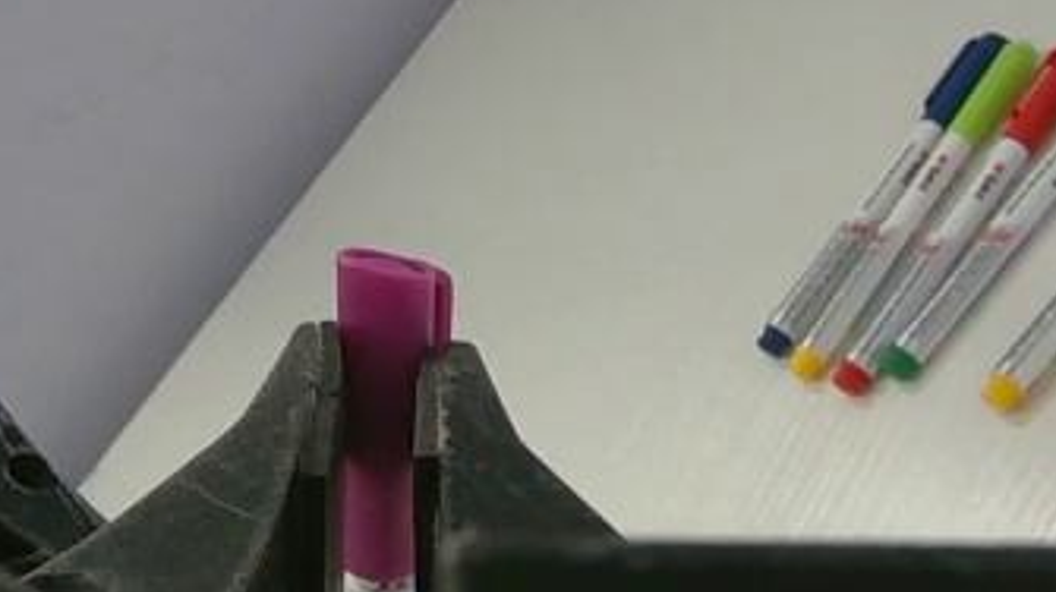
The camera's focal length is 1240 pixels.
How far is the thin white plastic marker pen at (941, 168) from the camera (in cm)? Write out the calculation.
Actual size ≈ 14.3 cm
Endpoints: (797, 375), (1029, 45)
Size in pixels = √((1029 − 797)² + (375 − 45)²) = 403 px
Depth = focal length × actual size / size in pixels = 1240 × 14.3 / 403 = 44.0 cm
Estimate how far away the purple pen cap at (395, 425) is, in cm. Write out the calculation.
Actual size ≈ 3.6 cm
Endpoints: (395, 256), (395, 580)
Size in pixels = 580 − 256 = 324 px
Depth = focal length × actual size / size in pixels = 1240 × 3.6 / 324 = 13.8 cm
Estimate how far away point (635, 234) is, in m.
0.531
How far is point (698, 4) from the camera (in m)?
0.625
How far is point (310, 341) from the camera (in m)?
0.140
